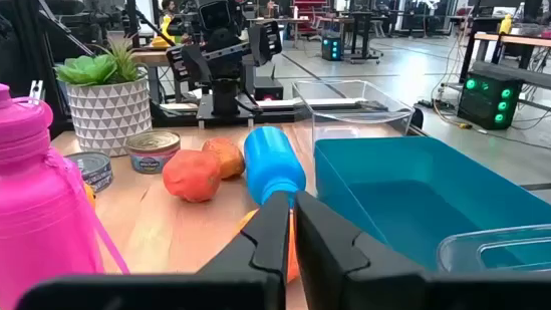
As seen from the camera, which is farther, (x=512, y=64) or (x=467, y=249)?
(x=512, y=64)

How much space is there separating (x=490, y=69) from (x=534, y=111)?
0.588 metres

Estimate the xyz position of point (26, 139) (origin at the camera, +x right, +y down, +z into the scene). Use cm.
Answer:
(-15.6, -0.9, 19.6)

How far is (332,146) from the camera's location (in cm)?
45.7

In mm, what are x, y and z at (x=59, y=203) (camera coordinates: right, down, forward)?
(-145, 32, 212)

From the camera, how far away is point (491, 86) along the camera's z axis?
320.3 centimetres

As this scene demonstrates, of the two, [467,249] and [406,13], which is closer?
[467,249]

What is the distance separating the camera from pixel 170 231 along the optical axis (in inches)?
14.85

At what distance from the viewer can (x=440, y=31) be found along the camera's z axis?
19.021ft

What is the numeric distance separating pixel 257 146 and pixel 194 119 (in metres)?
0.305

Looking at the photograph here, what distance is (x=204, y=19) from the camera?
51.8cm

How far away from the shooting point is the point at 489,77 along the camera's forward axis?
3229 mm

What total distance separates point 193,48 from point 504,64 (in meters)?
3.805

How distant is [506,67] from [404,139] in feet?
11.527

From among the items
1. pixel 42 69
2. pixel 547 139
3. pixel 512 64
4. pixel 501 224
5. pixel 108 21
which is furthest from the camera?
pixel 512 64

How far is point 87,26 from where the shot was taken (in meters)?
1.782

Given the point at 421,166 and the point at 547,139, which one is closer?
the point at 421,166

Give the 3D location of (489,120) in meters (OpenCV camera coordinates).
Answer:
(2.072, -0.333, 3.222)

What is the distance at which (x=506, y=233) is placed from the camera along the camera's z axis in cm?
22.5

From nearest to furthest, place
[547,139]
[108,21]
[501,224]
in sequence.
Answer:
[501,224] < [108,21] < [547,139]

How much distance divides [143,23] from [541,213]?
7.105 ft

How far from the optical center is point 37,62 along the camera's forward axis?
608mm

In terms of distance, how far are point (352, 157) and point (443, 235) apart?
149mm
